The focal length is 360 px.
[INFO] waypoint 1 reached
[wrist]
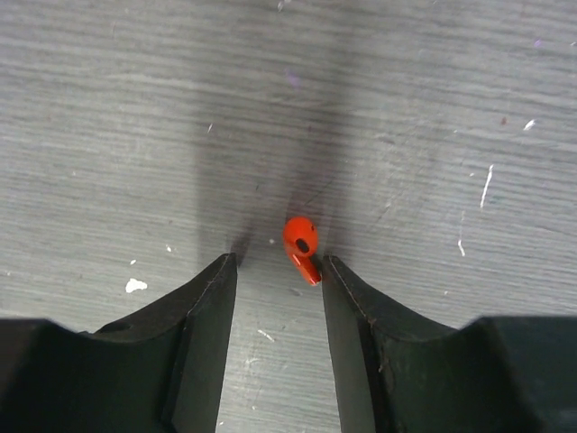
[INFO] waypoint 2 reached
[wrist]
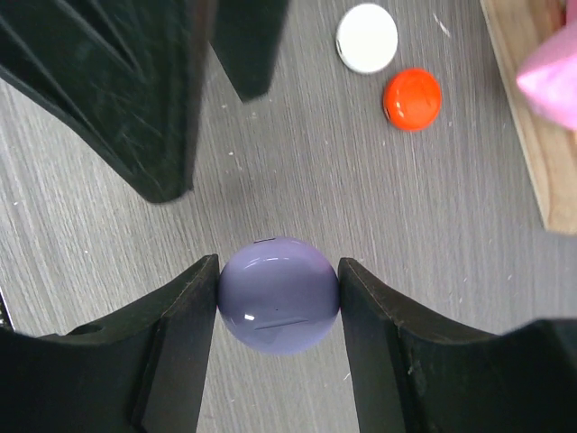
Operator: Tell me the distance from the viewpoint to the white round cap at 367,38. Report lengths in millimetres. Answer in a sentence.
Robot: I'd say 266 mm.
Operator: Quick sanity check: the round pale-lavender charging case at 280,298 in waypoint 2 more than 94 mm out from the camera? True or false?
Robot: True.
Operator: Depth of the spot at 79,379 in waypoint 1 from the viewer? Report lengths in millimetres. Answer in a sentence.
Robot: Its depth is about 42 mm.
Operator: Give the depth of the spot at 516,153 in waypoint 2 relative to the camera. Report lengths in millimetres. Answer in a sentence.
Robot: The camera is 344 mm from the spot at 516,153 in waypoint 2.
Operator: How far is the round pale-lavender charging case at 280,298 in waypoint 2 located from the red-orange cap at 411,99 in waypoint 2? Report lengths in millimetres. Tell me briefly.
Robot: Roughly 223 mm in a straight line.
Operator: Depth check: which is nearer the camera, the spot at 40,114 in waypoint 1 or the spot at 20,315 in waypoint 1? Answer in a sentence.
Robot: The spot at 40,114 in waypoint 1 is nearer.
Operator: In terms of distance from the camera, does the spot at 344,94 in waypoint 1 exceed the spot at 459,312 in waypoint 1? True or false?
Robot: False.
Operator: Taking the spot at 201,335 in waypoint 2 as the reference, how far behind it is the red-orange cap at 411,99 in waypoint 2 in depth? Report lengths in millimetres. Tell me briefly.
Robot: Around 165 mm, I think.
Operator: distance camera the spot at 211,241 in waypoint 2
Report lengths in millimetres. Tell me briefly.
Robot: About 272 mm.
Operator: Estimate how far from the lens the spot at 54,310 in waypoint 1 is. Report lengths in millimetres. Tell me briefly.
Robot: Estimated at 170 mm.
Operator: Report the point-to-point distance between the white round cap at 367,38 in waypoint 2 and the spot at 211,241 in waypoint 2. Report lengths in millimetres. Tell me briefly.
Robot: About 195 mm.
